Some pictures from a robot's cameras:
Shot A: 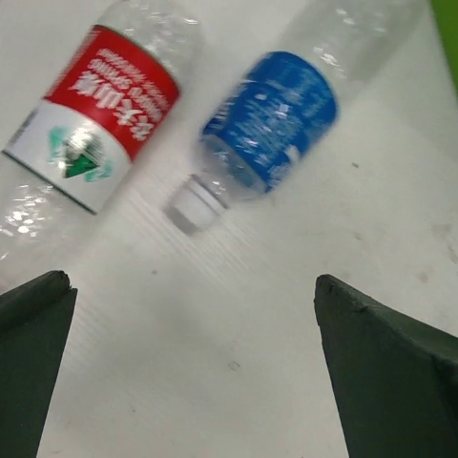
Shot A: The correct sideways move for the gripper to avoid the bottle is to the right.
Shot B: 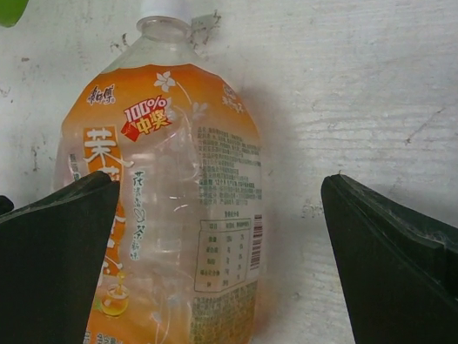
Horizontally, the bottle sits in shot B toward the left.
